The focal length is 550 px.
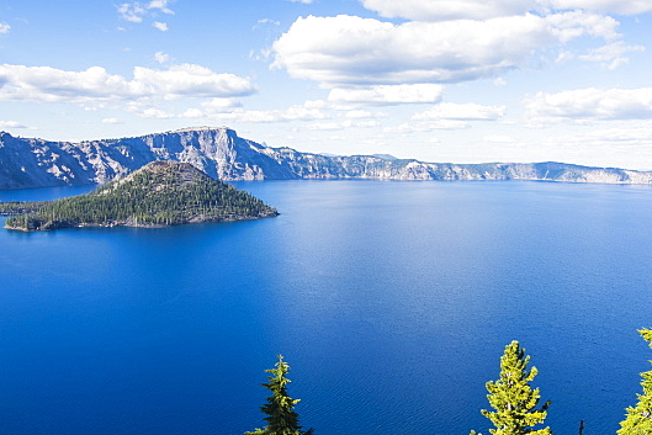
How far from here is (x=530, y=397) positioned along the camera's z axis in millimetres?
32999

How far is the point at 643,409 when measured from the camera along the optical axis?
32714 mm

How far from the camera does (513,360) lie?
108ft

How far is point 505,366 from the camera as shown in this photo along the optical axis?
3336 centimetres

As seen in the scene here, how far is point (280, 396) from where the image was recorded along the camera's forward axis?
37.0 metres
